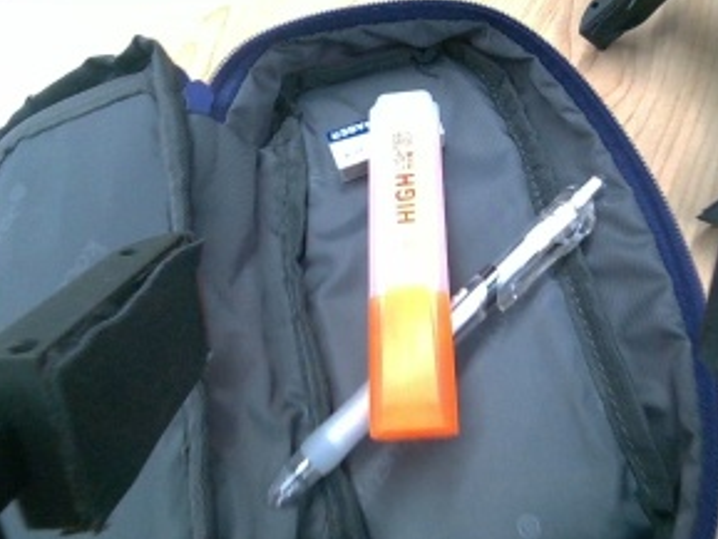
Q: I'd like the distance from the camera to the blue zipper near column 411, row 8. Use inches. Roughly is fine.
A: Roughly 8 in.
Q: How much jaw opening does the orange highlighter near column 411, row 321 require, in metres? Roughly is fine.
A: About 0.02 m.
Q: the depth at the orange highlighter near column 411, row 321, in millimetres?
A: 153 mm.
